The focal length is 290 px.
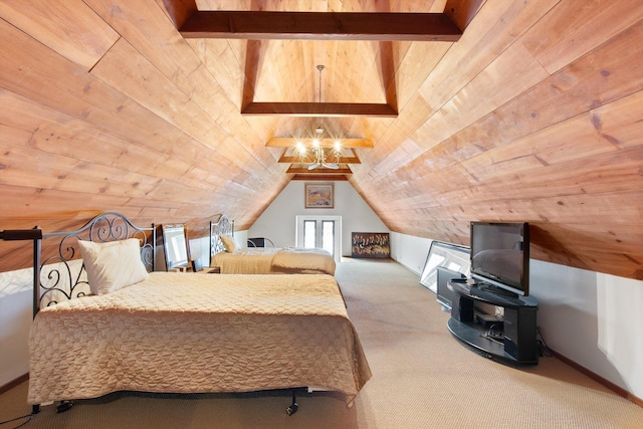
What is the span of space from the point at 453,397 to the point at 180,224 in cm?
387

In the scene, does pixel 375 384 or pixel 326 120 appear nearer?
pixel 375 384

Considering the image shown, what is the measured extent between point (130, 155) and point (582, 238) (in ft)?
11.7

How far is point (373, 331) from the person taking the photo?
3.29 m

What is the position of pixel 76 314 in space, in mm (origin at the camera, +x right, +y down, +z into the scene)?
(-1587, 652, 1868)

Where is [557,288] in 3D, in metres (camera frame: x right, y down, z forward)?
(2.27, 0.72, 2.78)

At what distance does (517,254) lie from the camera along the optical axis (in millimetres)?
2662

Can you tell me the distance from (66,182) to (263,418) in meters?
2.08

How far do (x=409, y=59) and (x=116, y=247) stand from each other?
2877mm

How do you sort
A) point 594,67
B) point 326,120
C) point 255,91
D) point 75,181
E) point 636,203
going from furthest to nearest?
point 326,120
point 255,91
point 75,181
point 636,203
point 594,67

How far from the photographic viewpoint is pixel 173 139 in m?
2.40

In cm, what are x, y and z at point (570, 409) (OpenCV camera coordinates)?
(172, 135, 199)

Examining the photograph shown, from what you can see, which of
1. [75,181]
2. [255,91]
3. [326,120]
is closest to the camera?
[75,181]

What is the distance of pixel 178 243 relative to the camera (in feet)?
13.1

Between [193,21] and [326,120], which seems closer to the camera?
[193,21]

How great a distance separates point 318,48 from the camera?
10.6ft

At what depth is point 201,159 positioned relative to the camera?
3.05m

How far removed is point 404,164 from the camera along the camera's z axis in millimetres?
3811

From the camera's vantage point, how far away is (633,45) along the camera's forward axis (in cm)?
110

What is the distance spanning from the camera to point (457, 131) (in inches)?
93.4

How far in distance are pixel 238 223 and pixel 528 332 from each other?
6115 millimetres

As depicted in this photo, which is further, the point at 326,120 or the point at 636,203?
the point at 326,120

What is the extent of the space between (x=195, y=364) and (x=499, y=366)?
2.52 meters
